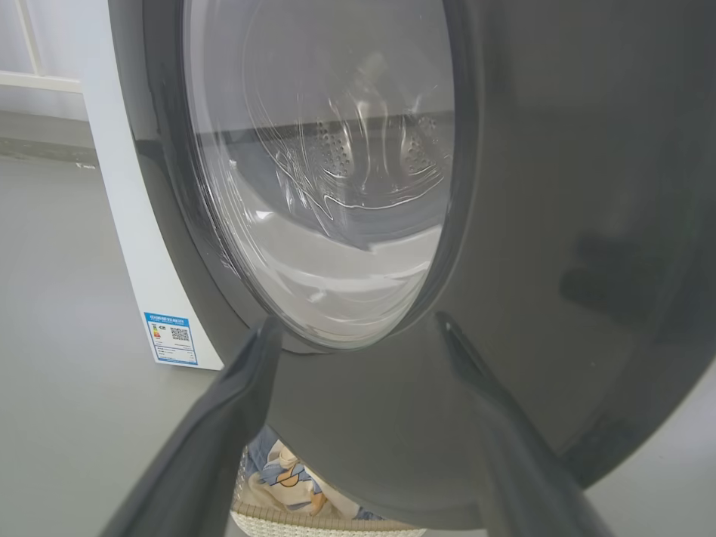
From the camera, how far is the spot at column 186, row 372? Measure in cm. 64.5
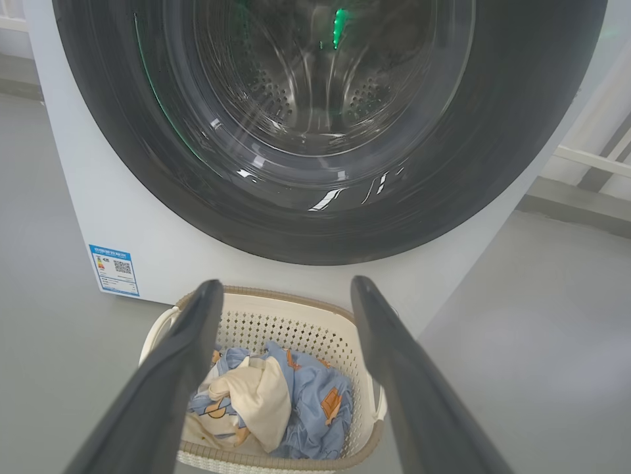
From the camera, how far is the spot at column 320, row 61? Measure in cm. 36.3
